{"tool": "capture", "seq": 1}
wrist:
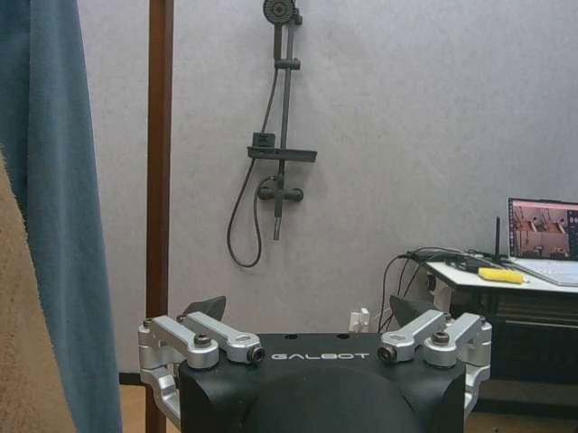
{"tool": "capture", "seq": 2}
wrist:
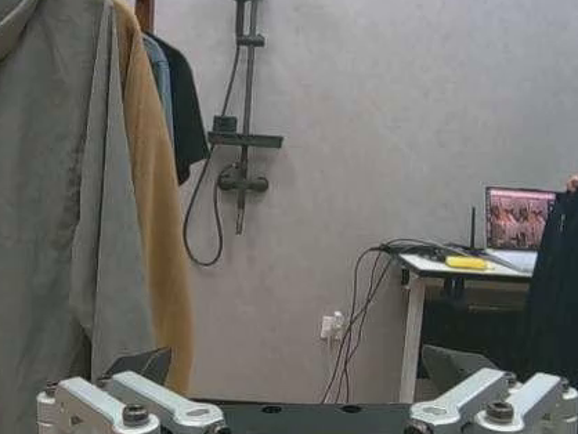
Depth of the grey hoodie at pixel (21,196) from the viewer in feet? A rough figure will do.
2
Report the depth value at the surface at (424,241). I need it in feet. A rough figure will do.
7
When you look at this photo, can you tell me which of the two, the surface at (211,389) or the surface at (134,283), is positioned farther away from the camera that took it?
surface at (211,389)
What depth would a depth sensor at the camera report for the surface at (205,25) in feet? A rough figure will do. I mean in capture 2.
7
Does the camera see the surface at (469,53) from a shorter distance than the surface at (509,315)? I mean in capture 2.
nope
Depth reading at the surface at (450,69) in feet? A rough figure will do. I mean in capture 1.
5
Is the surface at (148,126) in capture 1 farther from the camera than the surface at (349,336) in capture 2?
nope
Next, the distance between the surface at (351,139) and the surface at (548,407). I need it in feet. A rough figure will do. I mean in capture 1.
5
